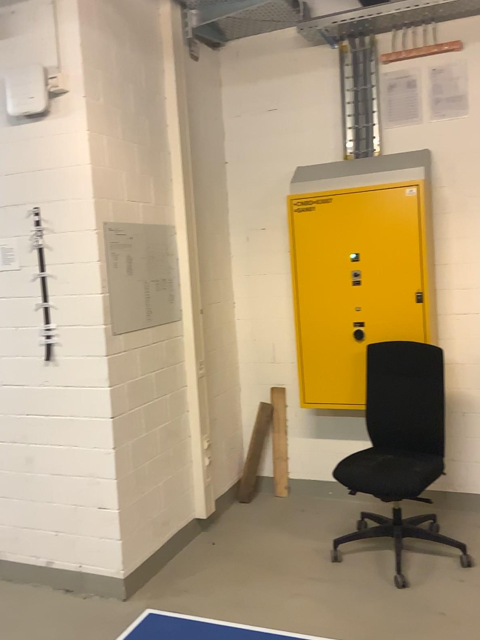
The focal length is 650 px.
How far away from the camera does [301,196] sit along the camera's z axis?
380 cm

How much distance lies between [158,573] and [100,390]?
3.43 feet

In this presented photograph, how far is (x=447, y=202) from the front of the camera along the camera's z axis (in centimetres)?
376

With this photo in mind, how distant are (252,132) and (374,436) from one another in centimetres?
208

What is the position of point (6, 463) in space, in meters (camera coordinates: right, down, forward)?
(-1.20, 0.74, 3.39)

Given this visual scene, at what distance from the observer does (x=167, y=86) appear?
3482mm

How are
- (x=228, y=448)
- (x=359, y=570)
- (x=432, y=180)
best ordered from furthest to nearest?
(x=228, y=448), (x=432, y=180), (x=359, y=570)

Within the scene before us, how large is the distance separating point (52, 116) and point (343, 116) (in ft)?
5.84

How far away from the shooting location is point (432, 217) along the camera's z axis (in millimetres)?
3786

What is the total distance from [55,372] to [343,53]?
2.53 m

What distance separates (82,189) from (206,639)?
2.10 meters

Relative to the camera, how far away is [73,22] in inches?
114

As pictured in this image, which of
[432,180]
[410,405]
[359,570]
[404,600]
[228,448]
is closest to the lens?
[404,600]

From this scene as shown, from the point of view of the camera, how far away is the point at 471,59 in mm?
3618

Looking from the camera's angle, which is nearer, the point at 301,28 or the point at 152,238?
the point at 152,238

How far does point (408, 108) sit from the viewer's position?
3790 millimetres

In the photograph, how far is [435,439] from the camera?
11.6 ft

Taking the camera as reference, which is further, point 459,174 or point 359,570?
point 459,174

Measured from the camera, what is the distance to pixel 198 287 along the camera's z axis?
394cm

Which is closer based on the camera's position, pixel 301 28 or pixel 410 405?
pixel 410 405

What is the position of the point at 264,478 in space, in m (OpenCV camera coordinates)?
(0.17, 1.10, 4.49)

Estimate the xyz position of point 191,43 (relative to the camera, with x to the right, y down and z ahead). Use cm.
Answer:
(-28, -163, 379)

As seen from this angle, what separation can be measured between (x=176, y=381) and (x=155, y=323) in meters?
0.40
